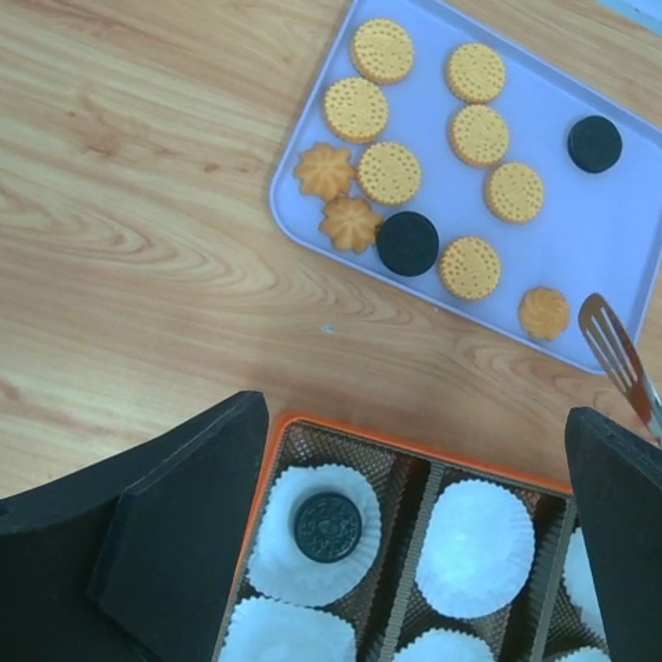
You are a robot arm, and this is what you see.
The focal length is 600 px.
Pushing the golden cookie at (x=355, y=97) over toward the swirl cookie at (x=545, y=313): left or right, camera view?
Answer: right
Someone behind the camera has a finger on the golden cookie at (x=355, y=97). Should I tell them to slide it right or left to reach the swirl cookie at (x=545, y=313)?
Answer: right
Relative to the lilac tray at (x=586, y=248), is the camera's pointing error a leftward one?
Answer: yes
